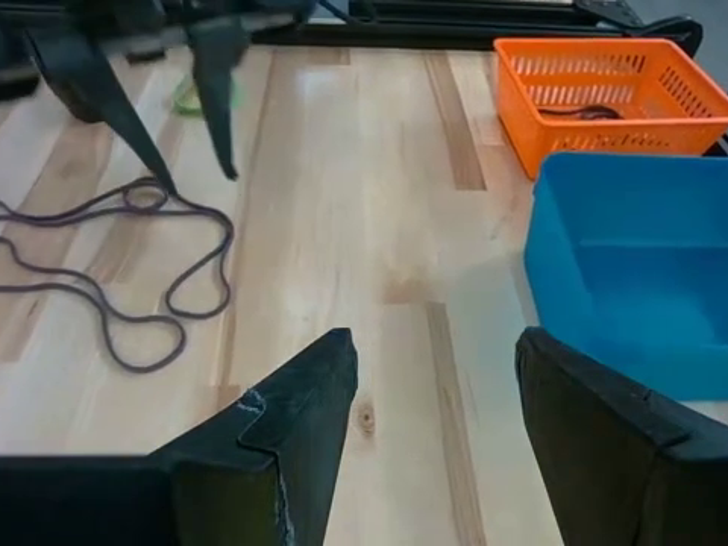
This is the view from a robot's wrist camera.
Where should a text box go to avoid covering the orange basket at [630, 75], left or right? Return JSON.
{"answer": "left"}
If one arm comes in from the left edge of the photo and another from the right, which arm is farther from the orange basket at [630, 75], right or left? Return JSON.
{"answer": "left"}
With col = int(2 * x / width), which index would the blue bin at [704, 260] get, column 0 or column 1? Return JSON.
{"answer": "column 1"}
